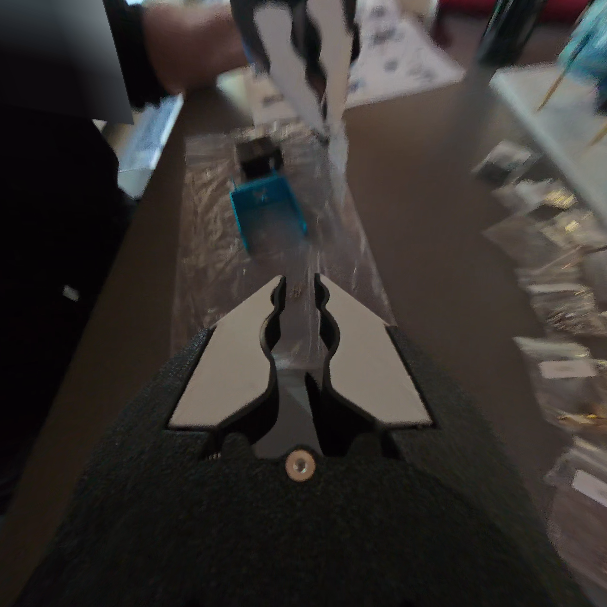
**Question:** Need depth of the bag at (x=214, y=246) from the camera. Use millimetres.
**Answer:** 244 mm or so.

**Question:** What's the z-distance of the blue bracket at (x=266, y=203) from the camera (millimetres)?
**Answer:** 259 mm, roughly.

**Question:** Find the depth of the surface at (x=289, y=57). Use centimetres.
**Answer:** That's 17.9 cm.

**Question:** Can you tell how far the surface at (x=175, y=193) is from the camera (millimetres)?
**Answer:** 285 mm from the camera.

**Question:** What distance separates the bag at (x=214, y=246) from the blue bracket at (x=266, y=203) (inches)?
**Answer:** Around 2.7 in, point to point.

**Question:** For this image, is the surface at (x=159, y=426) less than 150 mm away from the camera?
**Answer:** Yes

